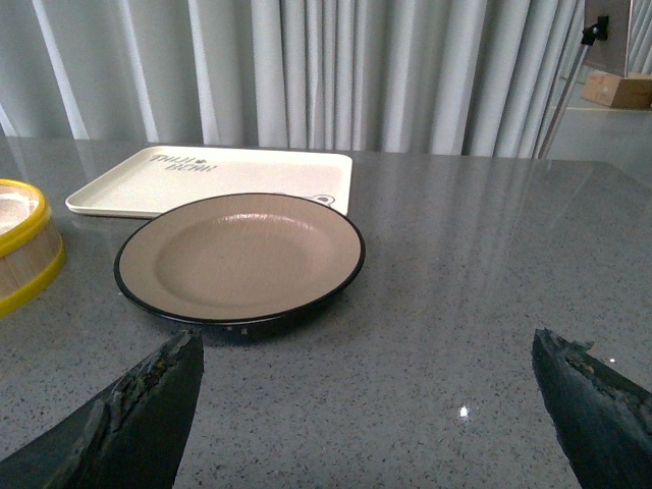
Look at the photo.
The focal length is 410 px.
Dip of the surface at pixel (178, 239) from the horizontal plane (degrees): 30
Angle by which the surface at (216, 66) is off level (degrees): 88
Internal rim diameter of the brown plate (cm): 20.5
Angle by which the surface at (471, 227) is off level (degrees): 0
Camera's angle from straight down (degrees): 60
